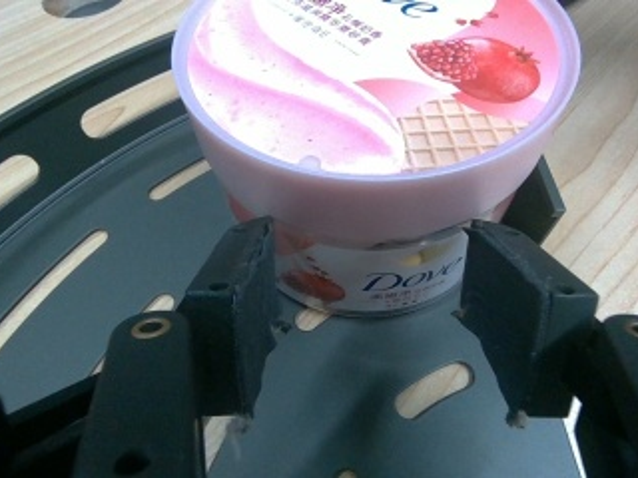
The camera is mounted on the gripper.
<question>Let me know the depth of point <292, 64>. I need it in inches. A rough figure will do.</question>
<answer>3 inches, roughly.</answer>
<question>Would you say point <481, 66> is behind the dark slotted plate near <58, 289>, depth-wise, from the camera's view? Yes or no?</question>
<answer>No</answer>
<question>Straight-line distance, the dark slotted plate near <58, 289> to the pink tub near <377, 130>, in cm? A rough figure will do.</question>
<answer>Around 13 centimetres.</answer>
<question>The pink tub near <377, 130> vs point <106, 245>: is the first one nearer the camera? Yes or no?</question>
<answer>Yes</answer>
